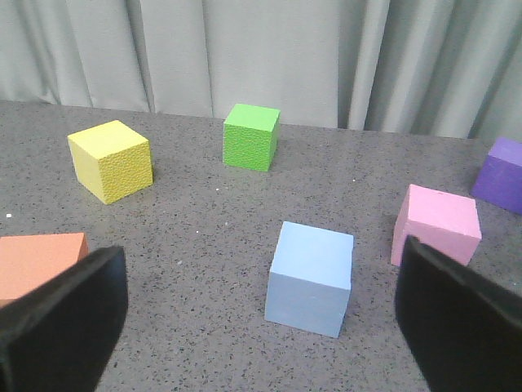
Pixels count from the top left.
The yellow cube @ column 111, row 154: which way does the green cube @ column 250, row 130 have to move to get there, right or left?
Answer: Left.
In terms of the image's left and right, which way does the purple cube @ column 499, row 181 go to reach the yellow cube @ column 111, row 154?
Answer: Left.
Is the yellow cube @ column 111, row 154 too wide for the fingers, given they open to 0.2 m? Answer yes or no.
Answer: No.
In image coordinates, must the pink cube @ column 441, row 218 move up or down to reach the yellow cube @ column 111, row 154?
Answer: Up.
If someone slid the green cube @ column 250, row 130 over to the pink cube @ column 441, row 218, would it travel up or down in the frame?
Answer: Down.
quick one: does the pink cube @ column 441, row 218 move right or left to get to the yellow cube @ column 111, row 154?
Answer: Left.
